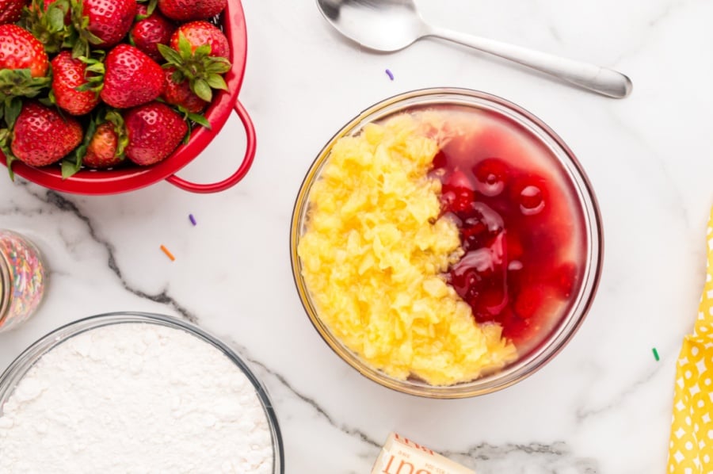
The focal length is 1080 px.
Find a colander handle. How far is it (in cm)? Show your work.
Location: (240, 168)
Edge pixels: (197, 192), (254, 126)
Size in pixels = √((254 - 197)² + (192 - 126)²) = 87 px
Physical size ≈ 5.0 cm
Depth = focal length × physical size / size in pixels = 1080 × 5.0 / 87 = 62.1 cm
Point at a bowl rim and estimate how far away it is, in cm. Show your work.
Location: (563, 325)
Edge pixels: (354, 118), (554, 356)
Size in pixels = √((554 - 354)² + (356 - 118)²) = 311 px
Physical size ≈ 18.4 cm
Depth = focal length × physical size / size in pixels = 1080 × 18.4 / 311 = 63.9 cm
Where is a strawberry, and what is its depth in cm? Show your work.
Location: (198, 58)
Edge pixels: (186, 23), (211, 99)
Size in pixels = √((211 - 186)² + (99 - 23)²) = 80 px
Physical size ≈ 4.4 cm
Depth = focal length × physical size / size in pixels = 1080 × 4.4 / 80 = 59.4 cm
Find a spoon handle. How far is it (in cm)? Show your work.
Location: (546, 63)
Edge pixels: (428, 28), (630, 89)
Size in pixels = √((630 - 428)² + (89 - 28)²) = 211 px
Physical size ≈ 13.0 cm
Depth = focal length × physical size / size in pixels = 1080 × 13.0 / 211 = 66.5 cm
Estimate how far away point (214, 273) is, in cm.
68.4
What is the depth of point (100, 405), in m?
0.63
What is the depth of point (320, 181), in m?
0.64
